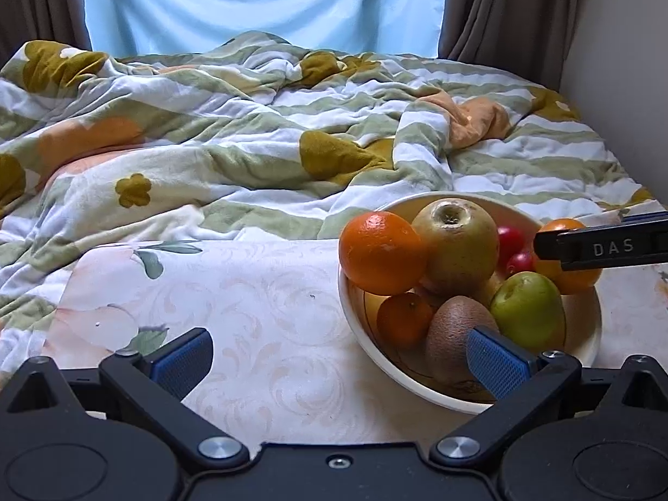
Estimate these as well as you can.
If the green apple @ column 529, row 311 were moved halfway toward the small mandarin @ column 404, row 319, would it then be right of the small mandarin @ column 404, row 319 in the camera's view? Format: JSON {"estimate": "yes"}
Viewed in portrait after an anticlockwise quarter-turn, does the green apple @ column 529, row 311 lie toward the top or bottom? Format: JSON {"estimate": "top"}
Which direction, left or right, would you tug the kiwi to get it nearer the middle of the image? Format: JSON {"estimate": "left"}
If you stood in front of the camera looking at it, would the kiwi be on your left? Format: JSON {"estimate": "yes"}
